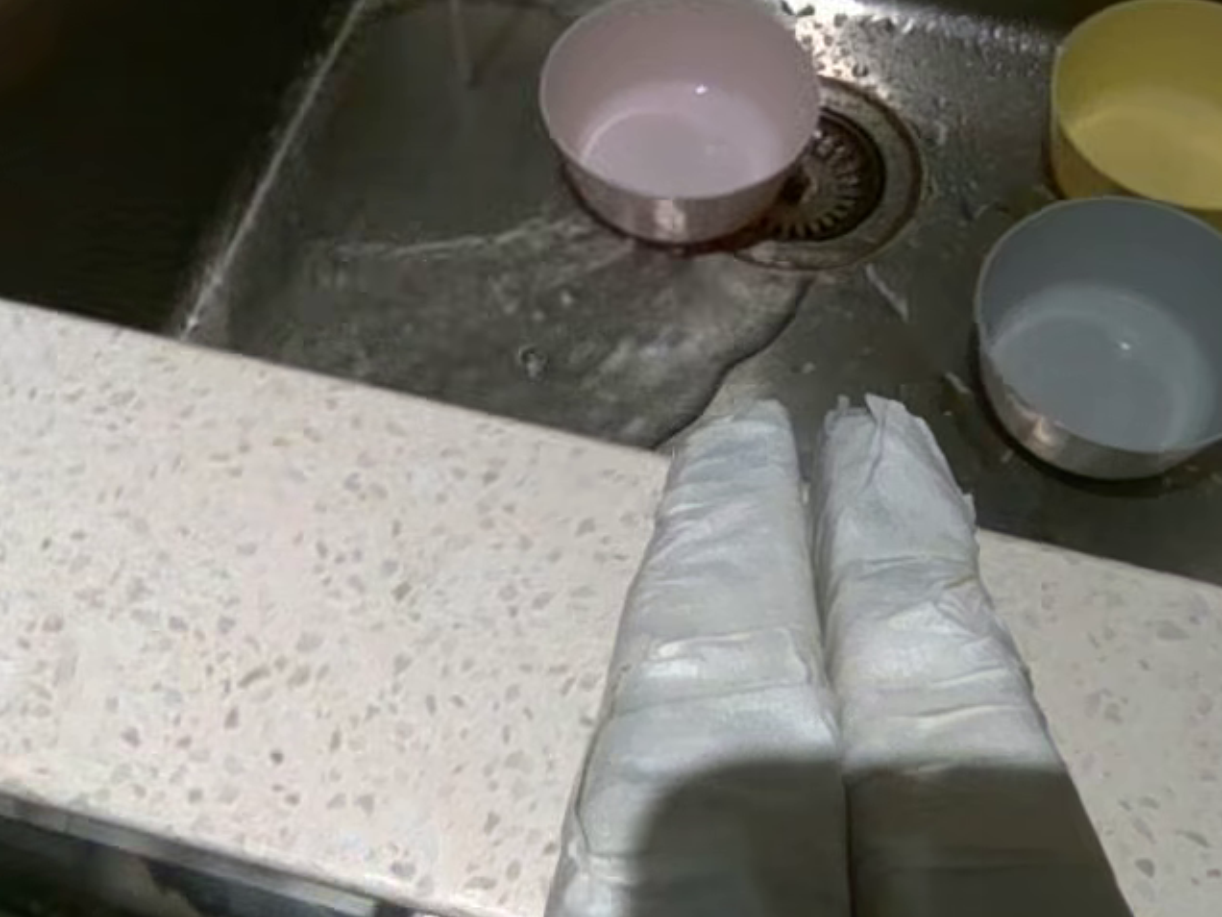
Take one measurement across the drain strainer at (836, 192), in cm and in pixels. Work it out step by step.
Physical size ≈ 5.5 cm
Edge pixels: (796, 172), (901, 225)
Size in pixels = √((901 - 796)² + (225 - 172)²) = 118 px
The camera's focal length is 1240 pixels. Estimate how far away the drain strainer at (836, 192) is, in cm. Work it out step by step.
Distance = focal length · physical size / size in pixels = 1240 · 5.5 / 118 = 57.8 cm
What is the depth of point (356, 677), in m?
0.241
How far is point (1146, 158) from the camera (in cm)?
57.0
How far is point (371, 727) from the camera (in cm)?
23.6
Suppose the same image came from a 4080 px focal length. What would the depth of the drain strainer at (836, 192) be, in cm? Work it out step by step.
Distance = focal length · physical size / size in pixels = 4080 · 5.5 / 118 = 190.2 cm
